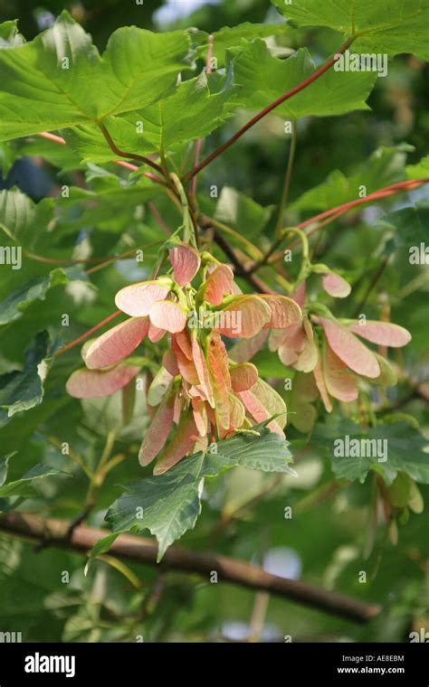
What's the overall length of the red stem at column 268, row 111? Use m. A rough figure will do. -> about 0.09 m
